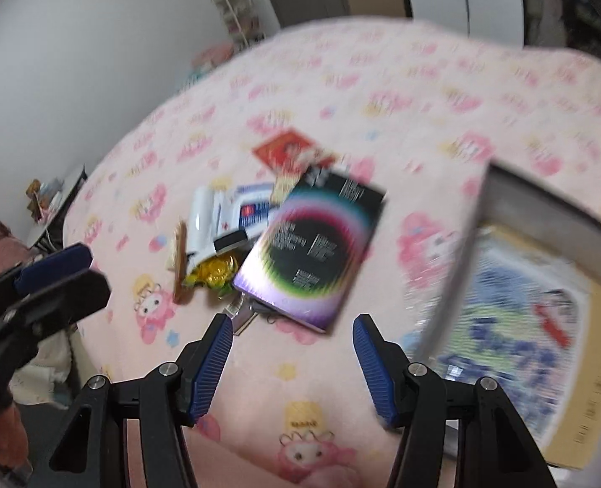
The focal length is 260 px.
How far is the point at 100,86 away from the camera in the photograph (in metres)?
1.173

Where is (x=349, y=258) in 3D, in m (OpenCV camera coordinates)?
(0.050, 0.015, 0.260)

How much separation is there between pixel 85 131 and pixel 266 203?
189.1 cm

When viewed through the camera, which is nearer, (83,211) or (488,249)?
(488,249)

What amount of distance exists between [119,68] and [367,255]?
6.992ft

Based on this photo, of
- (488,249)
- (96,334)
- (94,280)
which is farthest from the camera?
(96,334)

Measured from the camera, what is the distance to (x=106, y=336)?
0.974 feet

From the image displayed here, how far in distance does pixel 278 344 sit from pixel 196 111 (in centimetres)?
66.0

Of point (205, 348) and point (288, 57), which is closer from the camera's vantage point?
point (205, 348)

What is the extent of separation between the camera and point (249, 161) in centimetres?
41.1

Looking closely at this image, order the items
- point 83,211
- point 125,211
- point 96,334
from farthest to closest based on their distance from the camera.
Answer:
point 83,211 → point 125,211 → point 96,334

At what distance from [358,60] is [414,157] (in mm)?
435

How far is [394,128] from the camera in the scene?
1.222 feet

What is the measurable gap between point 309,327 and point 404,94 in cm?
45.8

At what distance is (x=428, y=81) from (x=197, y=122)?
1.833 ft

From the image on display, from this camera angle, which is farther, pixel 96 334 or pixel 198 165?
pixel 198 165

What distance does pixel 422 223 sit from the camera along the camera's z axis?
0.270 meters

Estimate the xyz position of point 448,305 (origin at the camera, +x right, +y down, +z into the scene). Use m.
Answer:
(0.126, 0.051, 0.190)

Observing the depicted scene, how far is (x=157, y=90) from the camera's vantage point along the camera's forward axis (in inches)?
61.16

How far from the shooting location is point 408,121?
372 millimetres

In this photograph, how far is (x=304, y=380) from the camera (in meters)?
0.219

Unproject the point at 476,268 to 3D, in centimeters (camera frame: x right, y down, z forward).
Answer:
(16.1, 2.1, 19.6)

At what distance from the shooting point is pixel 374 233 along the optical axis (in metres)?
0.281
